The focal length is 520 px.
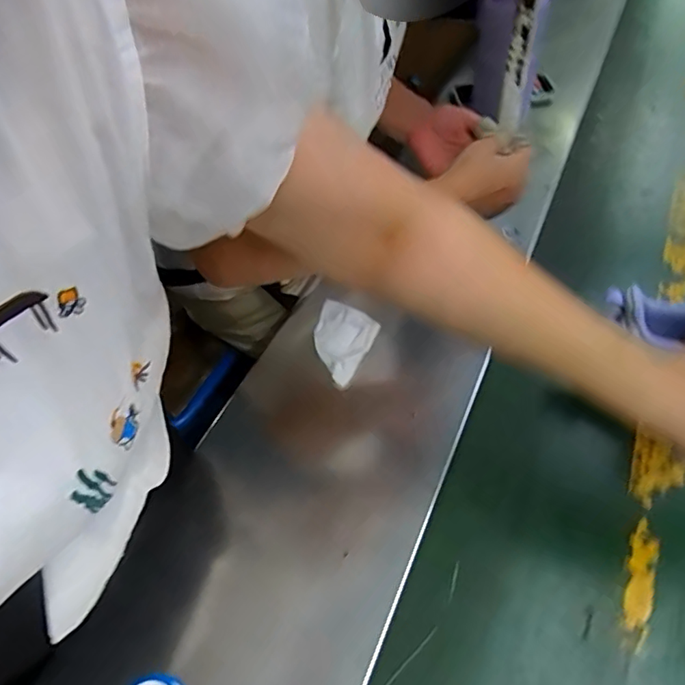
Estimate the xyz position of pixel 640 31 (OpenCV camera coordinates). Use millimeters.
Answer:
(656, -683, 1140)

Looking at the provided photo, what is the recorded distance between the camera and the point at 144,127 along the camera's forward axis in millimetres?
188

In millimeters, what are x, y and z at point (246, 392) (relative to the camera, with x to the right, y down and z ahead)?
(-131, 68, 709)

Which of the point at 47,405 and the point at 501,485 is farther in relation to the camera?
the point at 501,485

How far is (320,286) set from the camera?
0.67 metres

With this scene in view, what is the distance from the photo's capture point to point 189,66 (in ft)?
0.60

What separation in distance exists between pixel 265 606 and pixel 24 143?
0.61 metres

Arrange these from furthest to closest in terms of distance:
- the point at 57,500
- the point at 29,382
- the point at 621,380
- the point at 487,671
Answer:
the point at 487,671 → the point at 621,380 → the point at 57,500 → the point at 29,382

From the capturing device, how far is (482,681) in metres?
0.40

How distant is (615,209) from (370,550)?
0.61 meters

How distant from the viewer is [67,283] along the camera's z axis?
19.0 cm

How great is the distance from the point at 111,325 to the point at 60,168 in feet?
0.21

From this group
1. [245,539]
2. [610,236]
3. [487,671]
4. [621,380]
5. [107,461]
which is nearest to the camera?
[107,461]

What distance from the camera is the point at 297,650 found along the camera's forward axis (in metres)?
0.62

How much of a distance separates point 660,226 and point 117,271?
0.75m

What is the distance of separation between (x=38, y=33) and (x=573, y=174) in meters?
0.88

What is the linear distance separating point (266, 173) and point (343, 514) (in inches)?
21.83

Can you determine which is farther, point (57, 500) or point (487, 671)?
point (487, 671)

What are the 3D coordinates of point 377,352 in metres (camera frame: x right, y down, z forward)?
(0.044, 0.013, 0.655)

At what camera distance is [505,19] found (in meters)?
0.66

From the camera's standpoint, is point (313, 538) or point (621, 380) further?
point (313, 538)

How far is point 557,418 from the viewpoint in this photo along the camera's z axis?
570 millimetres

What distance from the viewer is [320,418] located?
69.8cm
